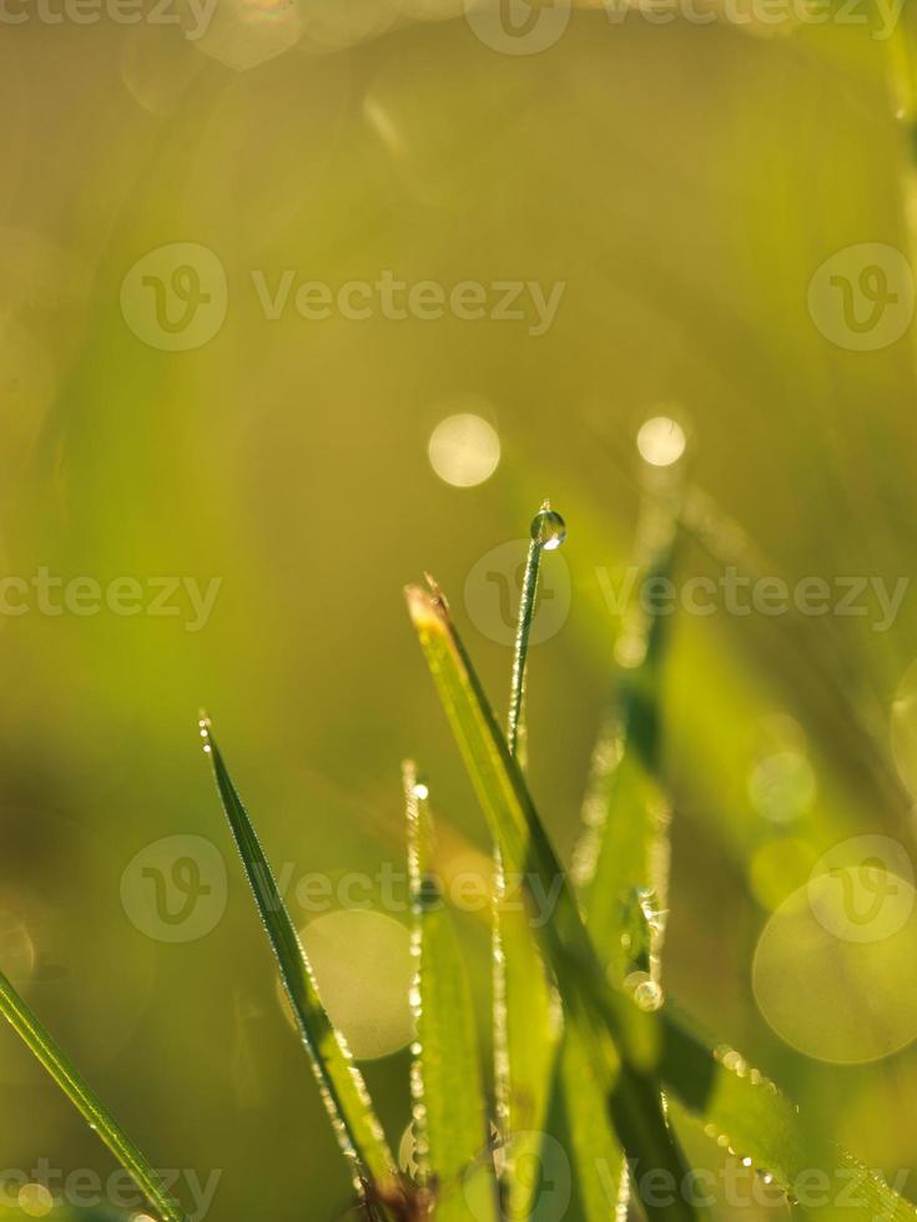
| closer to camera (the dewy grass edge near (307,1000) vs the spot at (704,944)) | The dewy grass edge near (307,1000) |
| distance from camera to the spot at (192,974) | 23 cm |
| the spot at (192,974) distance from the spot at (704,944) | 6 cm |
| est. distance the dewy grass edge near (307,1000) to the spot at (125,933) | 8 cm |
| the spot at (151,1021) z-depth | 23 cm |
